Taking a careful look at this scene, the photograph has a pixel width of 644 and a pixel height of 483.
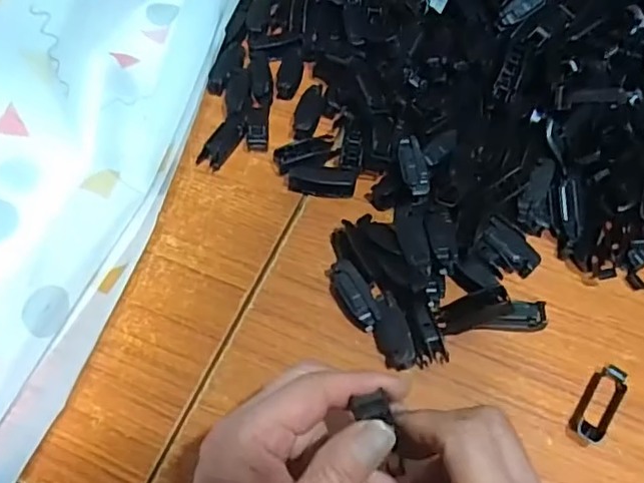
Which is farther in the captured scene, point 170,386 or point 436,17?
point 436,17

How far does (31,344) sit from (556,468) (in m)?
0.321

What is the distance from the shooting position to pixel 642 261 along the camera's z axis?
1.386ft

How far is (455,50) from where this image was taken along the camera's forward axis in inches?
17.70

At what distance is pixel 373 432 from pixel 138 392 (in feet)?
0.567

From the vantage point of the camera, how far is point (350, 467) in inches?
10.15

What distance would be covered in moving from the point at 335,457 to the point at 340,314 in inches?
5.81

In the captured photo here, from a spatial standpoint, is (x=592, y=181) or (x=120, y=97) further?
(x=120, y=97)

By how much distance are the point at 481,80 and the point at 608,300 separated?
18.2 cm

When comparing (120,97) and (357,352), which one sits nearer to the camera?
(357,352)

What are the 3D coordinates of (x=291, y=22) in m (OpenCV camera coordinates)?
(-0.026, -0.189, 0.521)

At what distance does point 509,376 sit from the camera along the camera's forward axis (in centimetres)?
38.5

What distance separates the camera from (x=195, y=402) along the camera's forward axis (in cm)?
36.3

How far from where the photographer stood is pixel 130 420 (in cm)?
35.8

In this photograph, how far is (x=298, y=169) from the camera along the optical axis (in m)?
0.445

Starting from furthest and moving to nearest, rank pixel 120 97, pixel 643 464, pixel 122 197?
1. pixel 120 97
2. pixel 122 197
3. pixel 643 464

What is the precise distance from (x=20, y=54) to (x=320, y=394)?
1.092 feet

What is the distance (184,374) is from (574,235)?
28.1 centimetres

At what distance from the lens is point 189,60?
1.619ft

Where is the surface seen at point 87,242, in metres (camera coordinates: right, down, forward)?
(-0.155, 0.000, 0.397)

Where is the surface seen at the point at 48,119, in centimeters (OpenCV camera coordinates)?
(-19.8, -8.8, 43.5)

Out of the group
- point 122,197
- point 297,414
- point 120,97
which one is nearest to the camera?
point 297,414

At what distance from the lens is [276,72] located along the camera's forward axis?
0.499m
